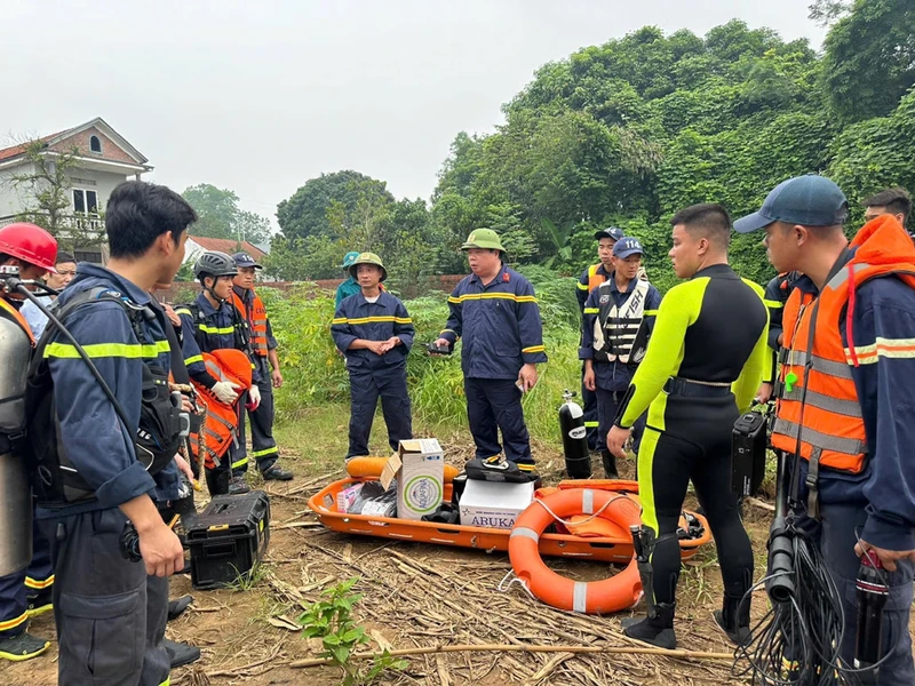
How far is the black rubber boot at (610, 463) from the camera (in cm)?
538.7
